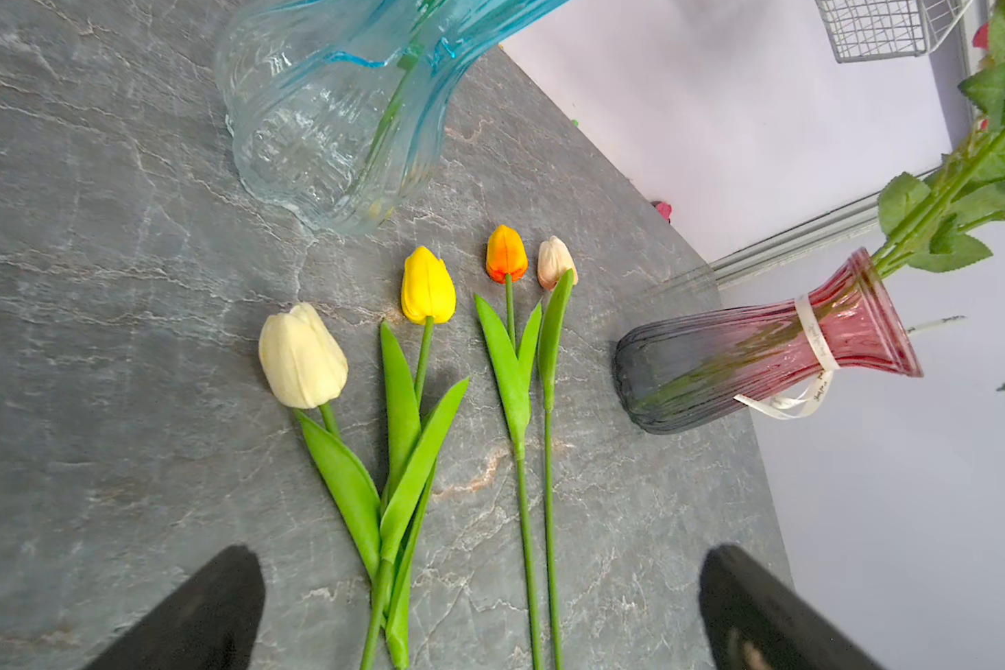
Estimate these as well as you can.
Query: In the camera's frame, what displacement brings the teal-blue vase near (341, 61) to where the maroon vase near (694, 361) is? Give left/right, up/down and forward/back. Use meters. Round it. Count left and up and forward as positive.
Result: (-0.26, -0.14, 0.22)
Query: To bring the maroon vase near (694, 361) to the yellow tulip near (428, 298), is the motion to the right or to the left in the image?
Result: left
Query: In the camera view, which way is the orange tulip near (506, 255) from the teal-blue vase near (341, 61): left or right?
Result: right
Query: Would a robot that picked up the yellow tulip near (428, 298) and carried it to the maroon vase near (694, 361) need to move it farther from the camera or closer to the camera?
Result: farther
Query: If the fingers spread to 0.059 meters, is the yellow tulip near (428, 298) too wide for them?
Result: Nope.
Query: So to get the orange tulip near (506, 255) to the teal-blue vase near (341, 61), are we moving it closer to the camera or farther from the camera?
Result: closer
Query: From what you can see on screen, is the teal-blue vase near (341, 61) up or down from the orange tulip near (506, 255)?
Result: up
Query: Which is it in the photo: is the yellow tulip near (428, 298) up or down from the teal-blue vase near (341, 61)?
Result: down
